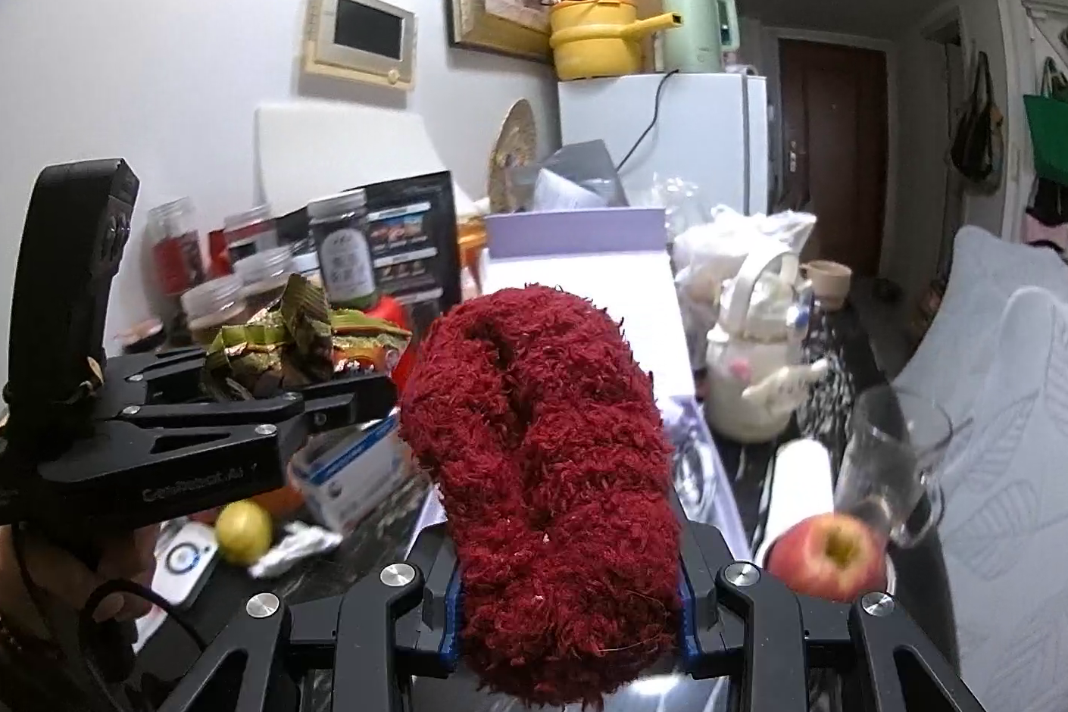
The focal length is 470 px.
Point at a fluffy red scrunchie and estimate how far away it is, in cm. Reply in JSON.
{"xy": [531, 413], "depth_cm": 9.8}
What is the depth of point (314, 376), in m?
0.157
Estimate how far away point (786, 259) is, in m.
0.394
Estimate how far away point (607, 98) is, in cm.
98.8
